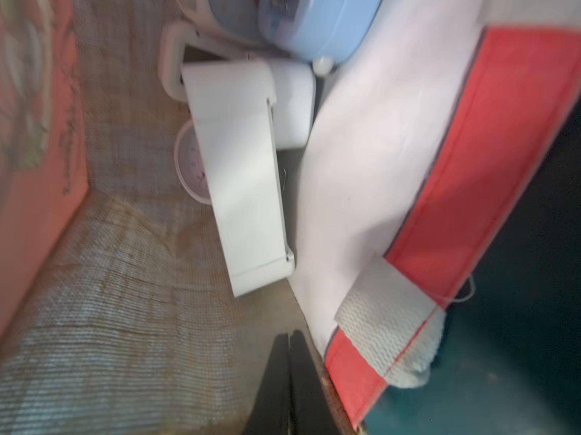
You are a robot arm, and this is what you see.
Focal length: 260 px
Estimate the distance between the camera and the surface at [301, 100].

16.3 cm

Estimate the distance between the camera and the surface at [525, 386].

8.8 cm

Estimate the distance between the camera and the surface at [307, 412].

6.3 cm

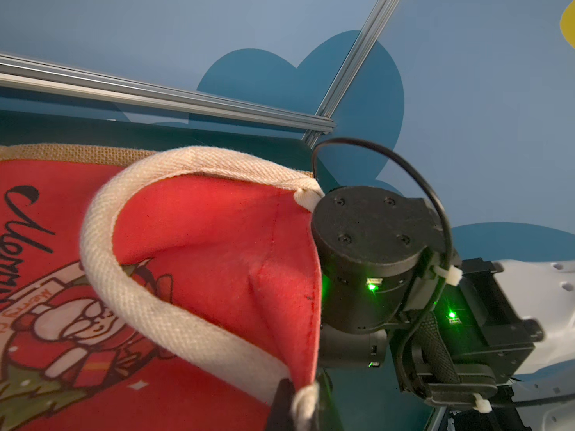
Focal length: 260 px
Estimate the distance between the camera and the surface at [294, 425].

6.9 cm

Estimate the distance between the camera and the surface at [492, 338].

16.1 cm

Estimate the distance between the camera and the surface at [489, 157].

55.4 cm

